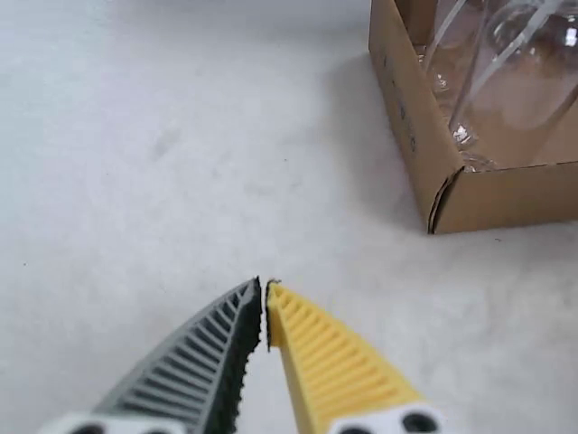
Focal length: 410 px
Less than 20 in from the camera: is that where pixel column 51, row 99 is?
yes

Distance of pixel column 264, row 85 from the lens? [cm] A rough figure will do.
Close to 28 cm.

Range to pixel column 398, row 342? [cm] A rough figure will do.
Close to 18 cm.

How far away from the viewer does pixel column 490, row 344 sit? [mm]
It's about 172 mm away.

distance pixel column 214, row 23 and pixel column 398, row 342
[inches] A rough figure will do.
approx 11 in

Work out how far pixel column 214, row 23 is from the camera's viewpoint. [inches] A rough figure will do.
The depth is 13 in.

